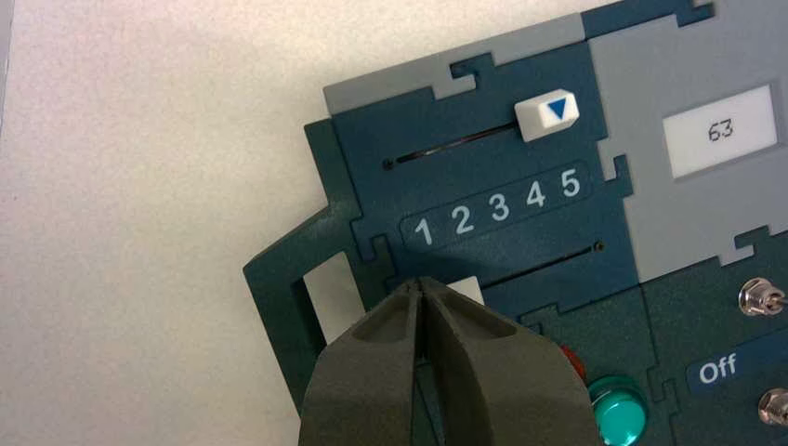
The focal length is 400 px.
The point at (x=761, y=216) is 8.7 cm above the table.
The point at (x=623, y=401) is 9.5 cm above the table.
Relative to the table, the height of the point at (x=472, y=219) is 8.8 cm.
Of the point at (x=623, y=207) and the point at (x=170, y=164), the point at (x=623, y=207) is higher.
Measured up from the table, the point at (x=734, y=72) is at 8.7 cm.
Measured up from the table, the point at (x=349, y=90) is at 8.8 cm.
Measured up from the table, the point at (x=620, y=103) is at 8.7 cm.
